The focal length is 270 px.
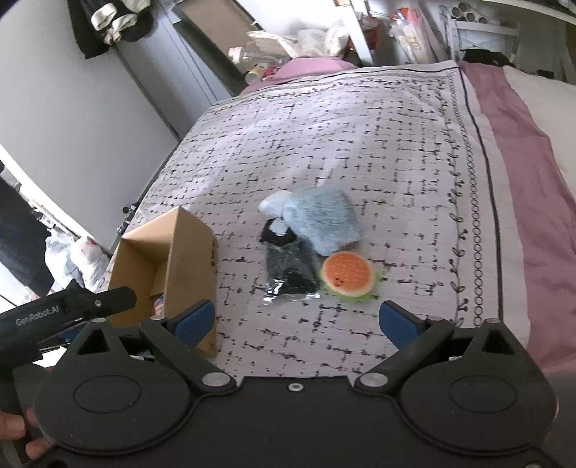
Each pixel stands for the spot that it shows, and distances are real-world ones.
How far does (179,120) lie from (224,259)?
1582mm

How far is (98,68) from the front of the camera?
102.8cm

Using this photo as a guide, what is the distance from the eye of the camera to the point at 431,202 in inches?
12.46

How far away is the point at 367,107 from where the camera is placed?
1.547 ft

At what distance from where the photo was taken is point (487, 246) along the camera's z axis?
0.260 meters

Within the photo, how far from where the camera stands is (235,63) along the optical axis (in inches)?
31.68

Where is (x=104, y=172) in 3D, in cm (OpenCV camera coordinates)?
(-111.2, -37.6, 124.1)

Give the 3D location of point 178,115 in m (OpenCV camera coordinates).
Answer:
(-0.780, -0.808, 1.535)

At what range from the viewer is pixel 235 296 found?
0.348 metres

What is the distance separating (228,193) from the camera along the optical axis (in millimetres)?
478

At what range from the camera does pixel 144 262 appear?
425 millimetres

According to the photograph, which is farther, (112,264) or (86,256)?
(86,256)

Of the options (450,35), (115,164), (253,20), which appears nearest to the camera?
(450,35)

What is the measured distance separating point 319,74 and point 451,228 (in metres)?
0.628

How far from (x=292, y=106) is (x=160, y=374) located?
637mm

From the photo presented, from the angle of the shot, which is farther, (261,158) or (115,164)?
(115,164)

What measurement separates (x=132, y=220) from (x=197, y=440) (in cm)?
66.4

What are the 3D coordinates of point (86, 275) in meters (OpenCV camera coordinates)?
(-1.212, 0.221, 1.198)

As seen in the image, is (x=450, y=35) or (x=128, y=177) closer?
(x=450, y=35)

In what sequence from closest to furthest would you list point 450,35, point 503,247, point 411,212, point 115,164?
1. point 503,247
2. point 411,212
3. point 450,35
4. point 115,164

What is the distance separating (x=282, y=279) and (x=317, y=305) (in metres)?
0.049

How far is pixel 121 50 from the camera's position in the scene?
1098 millimetres

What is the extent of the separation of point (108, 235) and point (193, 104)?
36.99 inches
